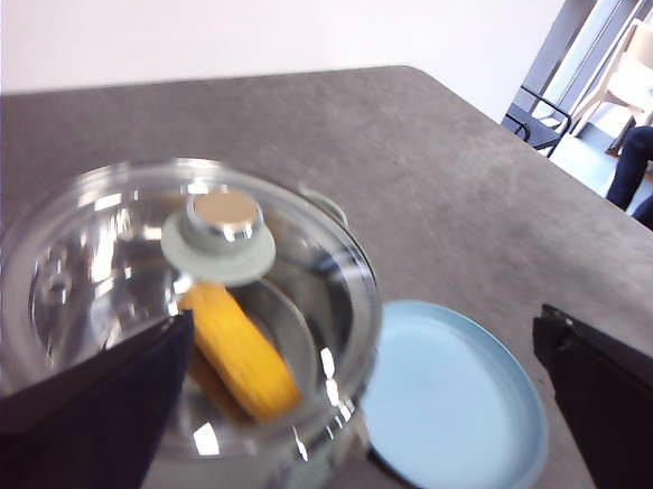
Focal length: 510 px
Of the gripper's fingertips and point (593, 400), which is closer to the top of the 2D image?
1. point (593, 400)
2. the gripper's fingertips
2

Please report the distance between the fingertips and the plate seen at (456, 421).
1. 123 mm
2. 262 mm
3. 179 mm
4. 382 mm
4

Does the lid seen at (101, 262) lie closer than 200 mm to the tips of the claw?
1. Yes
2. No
2

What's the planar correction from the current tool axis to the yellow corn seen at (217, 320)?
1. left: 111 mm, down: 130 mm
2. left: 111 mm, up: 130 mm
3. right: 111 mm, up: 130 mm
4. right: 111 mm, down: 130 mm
1

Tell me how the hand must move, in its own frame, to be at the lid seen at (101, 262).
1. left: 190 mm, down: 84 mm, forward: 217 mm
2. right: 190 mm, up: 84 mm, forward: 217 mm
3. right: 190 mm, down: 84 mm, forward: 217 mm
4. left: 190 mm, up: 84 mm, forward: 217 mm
1

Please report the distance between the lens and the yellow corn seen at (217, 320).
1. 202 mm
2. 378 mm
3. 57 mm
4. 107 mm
2

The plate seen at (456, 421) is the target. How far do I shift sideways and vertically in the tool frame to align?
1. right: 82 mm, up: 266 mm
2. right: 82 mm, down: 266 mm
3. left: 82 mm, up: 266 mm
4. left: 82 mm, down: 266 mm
2

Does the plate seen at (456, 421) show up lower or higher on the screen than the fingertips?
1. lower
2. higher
1

